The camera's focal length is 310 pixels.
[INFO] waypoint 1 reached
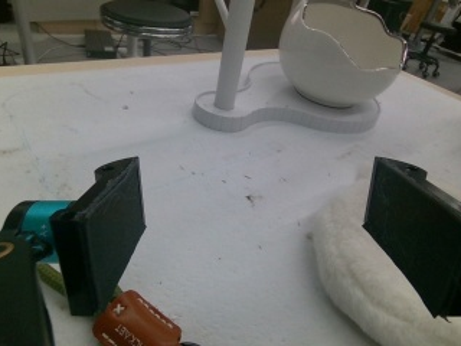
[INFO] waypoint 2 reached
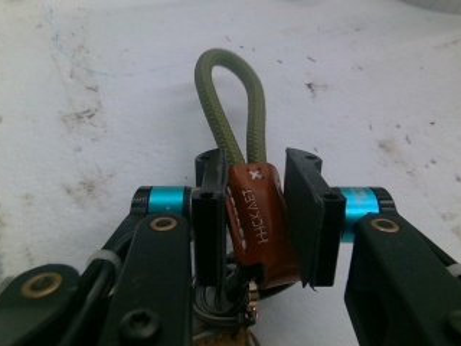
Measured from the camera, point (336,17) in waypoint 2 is 220 millimetres away.
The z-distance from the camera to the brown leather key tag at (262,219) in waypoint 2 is 94 millimetres.
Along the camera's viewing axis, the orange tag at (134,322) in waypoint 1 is 131 millimetres out.
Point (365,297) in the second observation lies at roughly 70 millimetres from the camera.
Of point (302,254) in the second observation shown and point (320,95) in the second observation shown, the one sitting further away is point (320,95) in the second observation shown.
